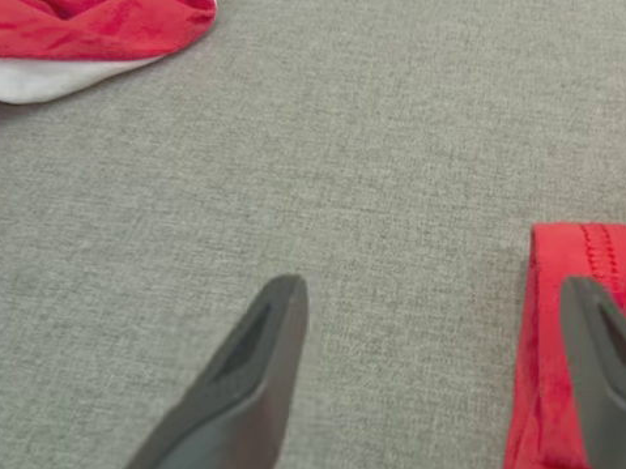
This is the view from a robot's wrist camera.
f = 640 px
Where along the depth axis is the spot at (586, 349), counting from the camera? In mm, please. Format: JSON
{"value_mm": 88}
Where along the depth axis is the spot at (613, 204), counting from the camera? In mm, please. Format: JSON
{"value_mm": 181}
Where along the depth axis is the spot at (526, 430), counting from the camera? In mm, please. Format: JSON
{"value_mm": 132}
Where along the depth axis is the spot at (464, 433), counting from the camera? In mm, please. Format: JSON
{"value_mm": 140}
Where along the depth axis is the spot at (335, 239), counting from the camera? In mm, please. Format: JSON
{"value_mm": 181}
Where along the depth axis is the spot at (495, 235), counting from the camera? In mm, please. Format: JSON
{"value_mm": 177}
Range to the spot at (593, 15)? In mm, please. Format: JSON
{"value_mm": 256}
